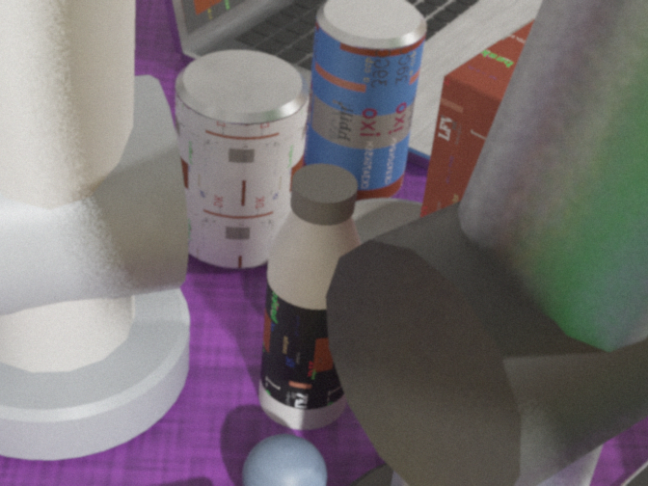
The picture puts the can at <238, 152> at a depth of 64.7 cm.
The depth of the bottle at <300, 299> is 55.7 cm.
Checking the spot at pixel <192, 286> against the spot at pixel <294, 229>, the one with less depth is the spot at pixel <294, 229>.
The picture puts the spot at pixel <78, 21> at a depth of 44.9 cm.
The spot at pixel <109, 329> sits 58.4 cm from the camera.
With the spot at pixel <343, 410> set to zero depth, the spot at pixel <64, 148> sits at -13.3 cm.
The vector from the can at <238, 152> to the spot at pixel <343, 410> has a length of 15.0 cm.
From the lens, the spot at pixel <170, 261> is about 54.5 cm away.
